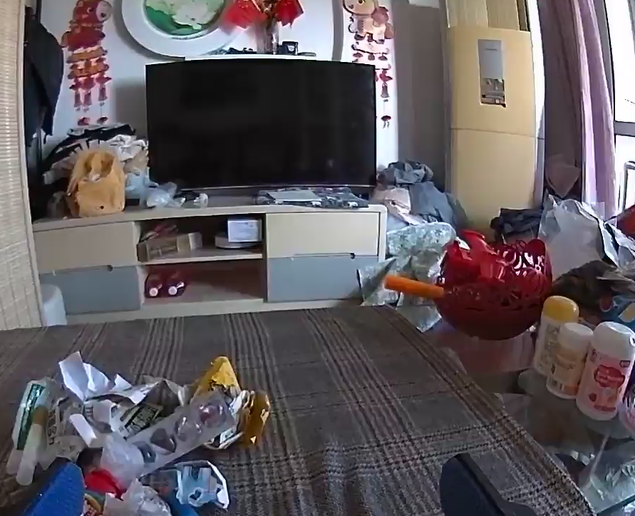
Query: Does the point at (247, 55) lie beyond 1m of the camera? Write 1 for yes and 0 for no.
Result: 1
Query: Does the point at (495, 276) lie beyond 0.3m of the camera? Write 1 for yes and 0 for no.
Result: 1
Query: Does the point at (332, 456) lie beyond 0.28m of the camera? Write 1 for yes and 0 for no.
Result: 1
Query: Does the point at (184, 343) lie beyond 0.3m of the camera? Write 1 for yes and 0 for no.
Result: 1
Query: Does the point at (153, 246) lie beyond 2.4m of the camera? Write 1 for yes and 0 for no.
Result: 0
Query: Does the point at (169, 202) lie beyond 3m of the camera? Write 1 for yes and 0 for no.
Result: 0
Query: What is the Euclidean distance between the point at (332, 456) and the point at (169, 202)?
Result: 1.51m
